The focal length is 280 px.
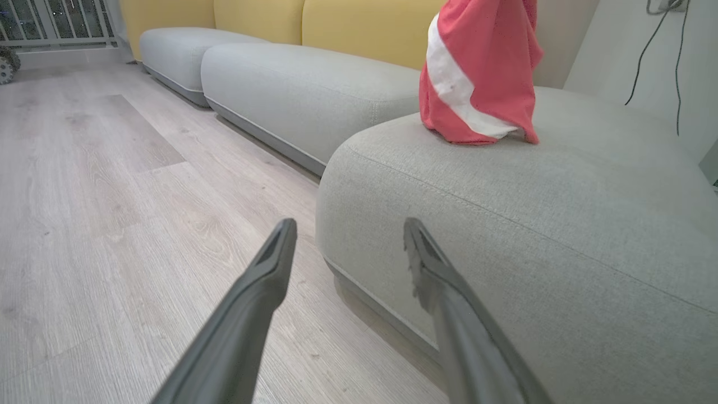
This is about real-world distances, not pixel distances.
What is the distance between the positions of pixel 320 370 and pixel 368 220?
28.3cm

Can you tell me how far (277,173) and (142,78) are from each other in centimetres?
185.4

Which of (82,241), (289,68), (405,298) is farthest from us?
(289,68)

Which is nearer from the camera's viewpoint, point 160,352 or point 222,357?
point 222,357

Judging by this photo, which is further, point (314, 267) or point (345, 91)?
point (345, 91)

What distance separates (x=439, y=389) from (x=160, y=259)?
2.142 feet

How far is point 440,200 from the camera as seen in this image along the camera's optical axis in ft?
1.129

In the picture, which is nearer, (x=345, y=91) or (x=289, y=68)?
(x=345, y=91)

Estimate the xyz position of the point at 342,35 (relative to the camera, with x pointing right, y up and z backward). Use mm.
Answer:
(-74, 828, -1434)

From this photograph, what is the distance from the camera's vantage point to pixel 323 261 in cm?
67.5

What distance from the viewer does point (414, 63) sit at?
117.6 centimetres

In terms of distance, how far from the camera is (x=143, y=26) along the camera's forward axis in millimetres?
2027

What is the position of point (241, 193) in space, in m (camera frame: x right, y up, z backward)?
(-0.374, -0.004, -0.890)

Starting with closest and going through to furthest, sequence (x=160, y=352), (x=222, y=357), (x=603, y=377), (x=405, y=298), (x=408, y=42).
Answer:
1. (x=222, y=357)
2. (x=603, y=377)
3. (x=405, y=298)
4. (x=160, y=352)
5. (x=408, y=42)

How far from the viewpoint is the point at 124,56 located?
2.577m

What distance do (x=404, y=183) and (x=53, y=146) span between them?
146.8 centimetres

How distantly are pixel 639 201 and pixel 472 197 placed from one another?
204 millimetres

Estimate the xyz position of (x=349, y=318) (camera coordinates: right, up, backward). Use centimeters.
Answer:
(-1.5, -25.7, -55.3)

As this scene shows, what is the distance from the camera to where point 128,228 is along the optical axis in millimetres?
707

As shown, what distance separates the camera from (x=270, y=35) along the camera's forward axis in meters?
1.823

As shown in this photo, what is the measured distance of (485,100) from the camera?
0.370 m

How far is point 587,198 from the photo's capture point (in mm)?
320

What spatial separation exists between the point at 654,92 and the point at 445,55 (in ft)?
4.202
